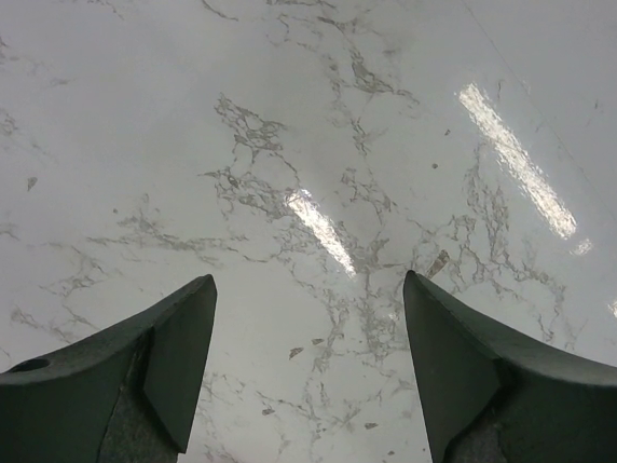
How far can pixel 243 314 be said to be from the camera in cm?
32.2

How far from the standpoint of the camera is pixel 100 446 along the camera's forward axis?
2.77 inches

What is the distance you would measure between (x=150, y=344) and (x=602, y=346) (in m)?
0.344

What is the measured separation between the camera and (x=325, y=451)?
1.174 feet

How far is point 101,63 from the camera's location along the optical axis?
0.272 meters

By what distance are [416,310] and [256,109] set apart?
0.190m

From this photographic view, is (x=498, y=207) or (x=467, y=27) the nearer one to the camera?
(x=467, y=27)

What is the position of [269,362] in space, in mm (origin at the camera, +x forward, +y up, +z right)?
(334, -103, -31)

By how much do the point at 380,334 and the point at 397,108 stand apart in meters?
0.164

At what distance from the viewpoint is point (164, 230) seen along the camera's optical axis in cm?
30.5

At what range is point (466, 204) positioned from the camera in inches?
11.26

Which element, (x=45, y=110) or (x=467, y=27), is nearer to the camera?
(x=467, y=27)

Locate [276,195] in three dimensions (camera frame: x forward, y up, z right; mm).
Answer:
(292, 24, -22)

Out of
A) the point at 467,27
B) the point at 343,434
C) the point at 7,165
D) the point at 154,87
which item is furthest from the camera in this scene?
the point at 343,434

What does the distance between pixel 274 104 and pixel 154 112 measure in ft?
0.263

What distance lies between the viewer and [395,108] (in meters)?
0.270

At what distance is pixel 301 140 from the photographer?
28.0 cm

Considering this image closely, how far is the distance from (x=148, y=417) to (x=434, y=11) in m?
0.260

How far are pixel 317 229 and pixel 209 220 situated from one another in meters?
0.077

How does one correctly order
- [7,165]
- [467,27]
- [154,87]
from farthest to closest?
[7,165]
[154,87]
[467,27]

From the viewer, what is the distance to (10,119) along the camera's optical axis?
11.30 inches

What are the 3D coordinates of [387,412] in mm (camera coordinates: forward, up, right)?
(342, -147, 64)

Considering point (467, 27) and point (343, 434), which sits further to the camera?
point (343, 434)
